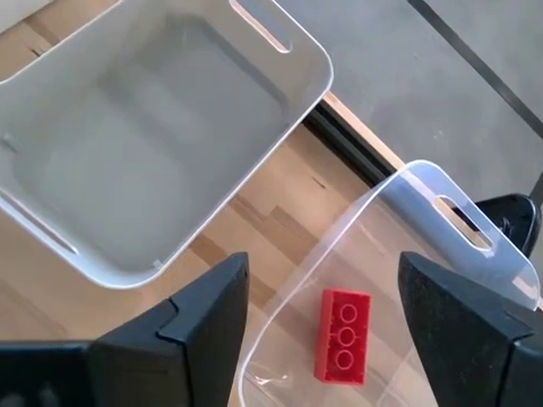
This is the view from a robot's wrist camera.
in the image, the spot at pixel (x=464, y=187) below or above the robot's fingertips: above
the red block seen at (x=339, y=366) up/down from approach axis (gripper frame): 14.4 cm down
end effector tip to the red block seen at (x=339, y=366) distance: 18.1 cm
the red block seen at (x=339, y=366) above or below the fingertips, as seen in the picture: below
